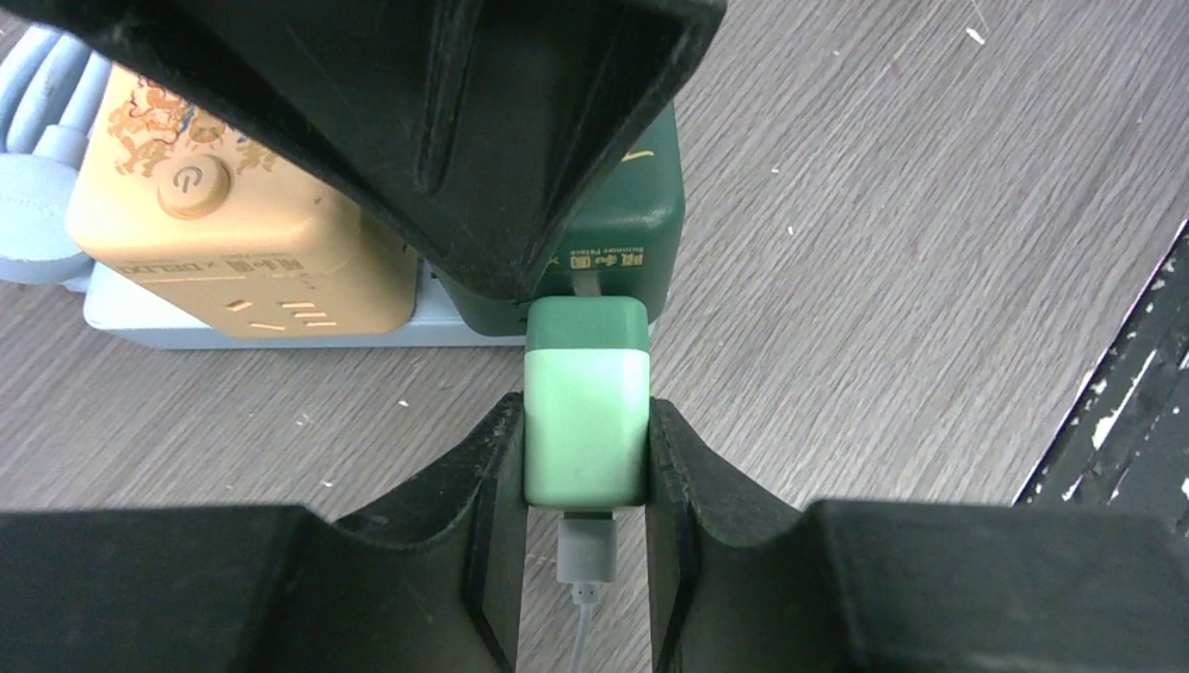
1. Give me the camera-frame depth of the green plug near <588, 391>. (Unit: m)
Around 0.120 meters
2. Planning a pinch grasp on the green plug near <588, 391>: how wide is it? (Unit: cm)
Around 2.5 centimeters
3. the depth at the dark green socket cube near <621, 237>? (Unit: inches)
Around 4.7 inches
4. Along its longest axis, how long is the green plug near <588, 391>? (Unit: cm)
Around 4.2 centimeters
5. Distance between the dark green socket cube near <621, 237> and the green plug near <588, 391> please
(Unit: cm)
Around 3.1 centimeters
